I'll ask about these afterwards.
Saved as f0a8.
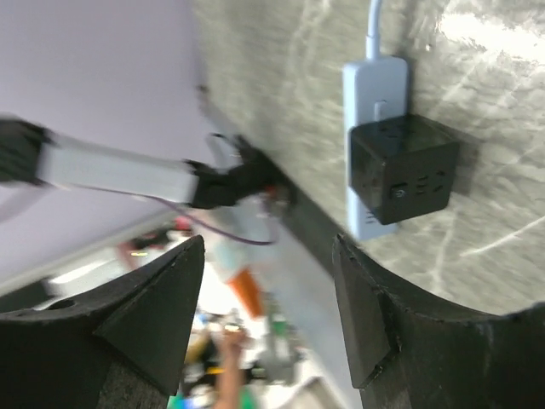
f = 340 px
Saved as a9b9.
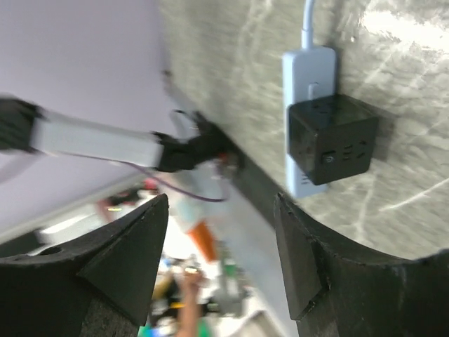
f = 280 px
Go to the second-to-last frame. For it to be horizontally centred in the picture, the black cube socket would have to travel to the left.
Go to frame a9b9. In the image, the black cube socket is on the right.
